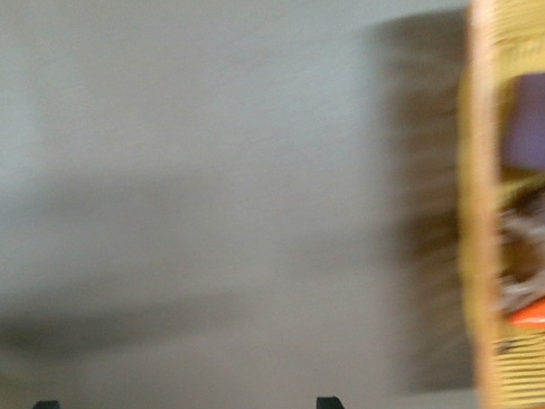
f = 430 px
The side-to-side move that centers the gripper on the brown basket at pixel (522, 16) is 0.19 meters to the right.
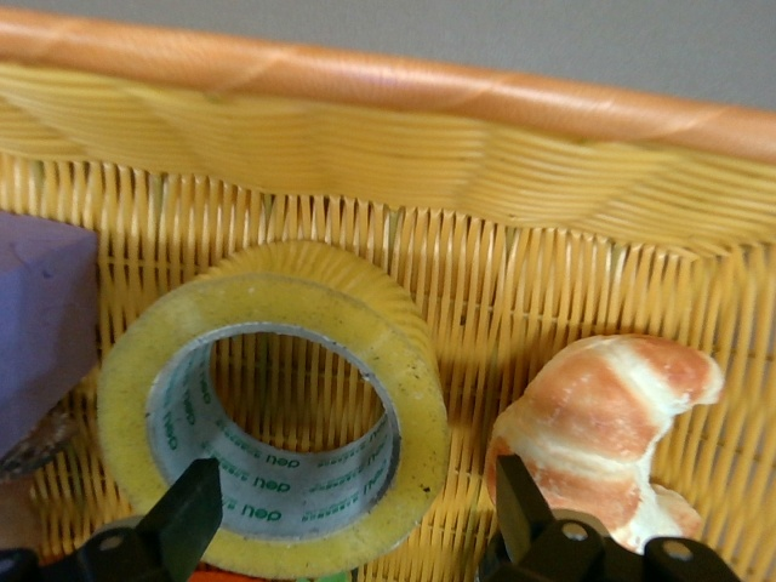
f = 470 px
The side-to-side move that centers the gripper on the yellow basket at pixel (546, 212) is 0.06 meters to the right.
